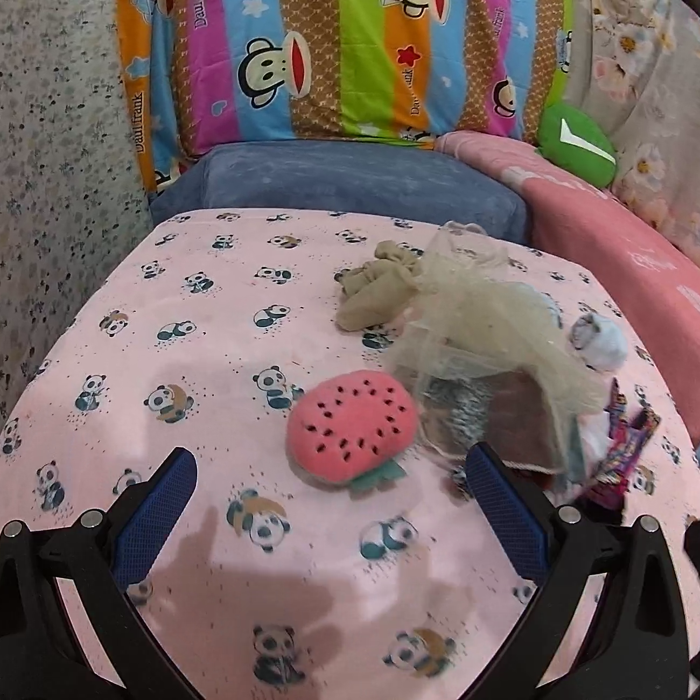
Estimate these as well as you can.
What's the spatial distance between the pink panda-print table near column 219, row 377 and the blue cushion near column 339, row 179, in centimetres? ~46.3 centimetres
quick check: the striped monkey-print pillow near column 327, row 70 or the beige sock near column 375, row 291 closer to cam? The closer one is the beige sock.
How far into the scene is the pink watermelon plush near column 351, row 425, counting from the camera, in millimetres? About 166 millimetres from the camera.
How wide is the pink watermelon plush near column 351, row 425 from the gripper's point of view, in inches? 2.8 inches wide.
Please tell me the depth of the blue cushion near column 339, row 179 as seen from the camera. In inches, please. I'd estimate 21.3 inches.
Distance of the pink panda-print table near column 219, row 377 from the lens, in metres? Approximately 0.226 metres.
